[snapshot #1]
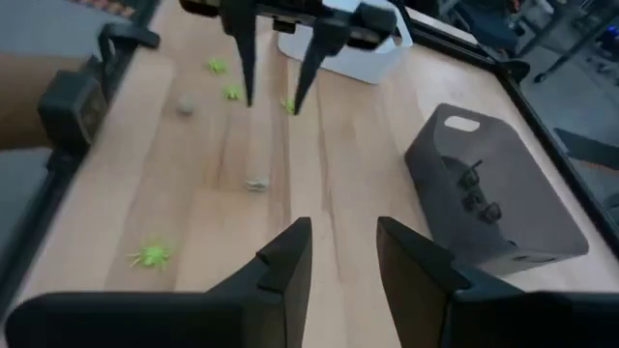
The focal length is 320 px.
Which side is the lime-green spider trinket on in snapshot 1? Left
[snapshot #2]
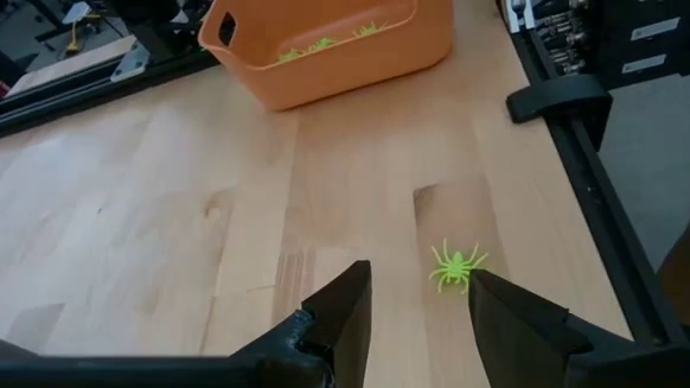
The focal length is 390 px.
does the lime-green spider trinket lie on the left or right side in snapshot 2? Right
